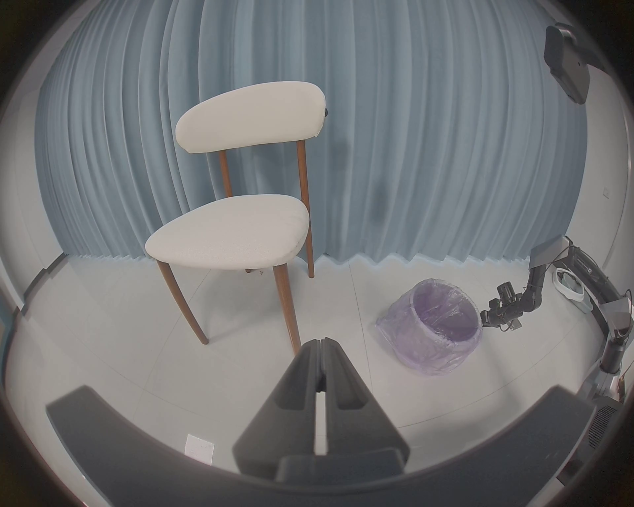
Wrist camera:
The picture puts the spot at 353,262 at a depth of 95.6 centimeters.
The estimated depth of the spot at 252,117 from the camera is 39.4 centimeters.
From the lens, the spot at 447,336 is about 42.9 centimeters away.
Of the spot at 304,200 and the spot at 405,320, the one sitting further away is the spot at 304,200.
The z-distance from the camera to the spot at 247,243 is 29.1 centimeters.
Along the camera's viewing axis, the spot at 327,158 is 68.9 centimeters out.
